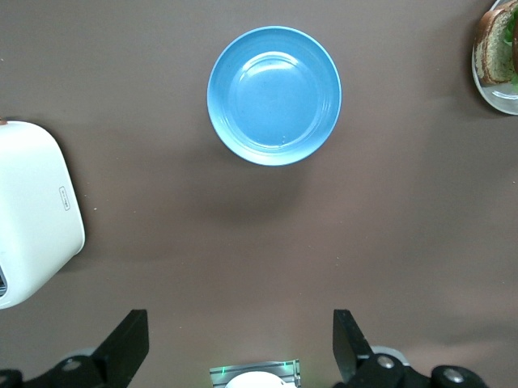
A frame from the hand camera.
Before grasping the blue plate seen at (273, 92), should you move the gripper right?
Yes
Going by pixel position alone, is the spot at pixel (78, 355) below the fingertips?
Yes
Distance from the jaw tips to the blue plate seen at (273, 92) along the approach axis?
13.0 inches
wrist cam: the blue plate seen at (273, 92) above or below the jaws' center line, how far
Up by 7.6 inches
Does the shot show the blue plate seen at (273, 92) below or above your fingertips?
Above
